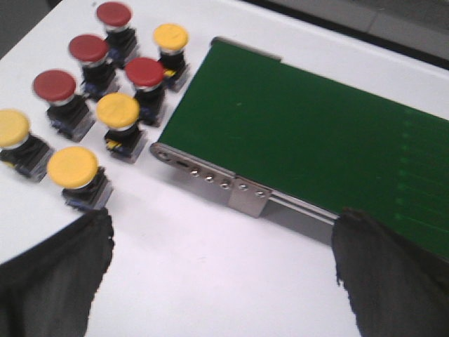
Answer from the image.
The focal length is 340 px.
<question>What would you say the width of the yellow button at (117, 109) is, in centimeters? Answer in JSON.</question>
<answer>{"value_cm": 3.7}</answer>
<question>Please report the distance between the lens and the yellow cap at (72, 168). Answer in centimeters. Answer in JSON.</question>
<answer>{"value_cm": 27.8}</answer>
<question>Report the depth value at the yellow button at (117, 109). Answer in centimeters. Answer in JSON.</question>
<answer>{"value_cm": 31.0}</answer>
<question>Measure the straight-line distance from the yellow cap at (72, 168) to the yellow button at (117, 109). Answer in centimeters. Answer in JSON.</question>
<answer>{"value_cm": 6.6}</answer>
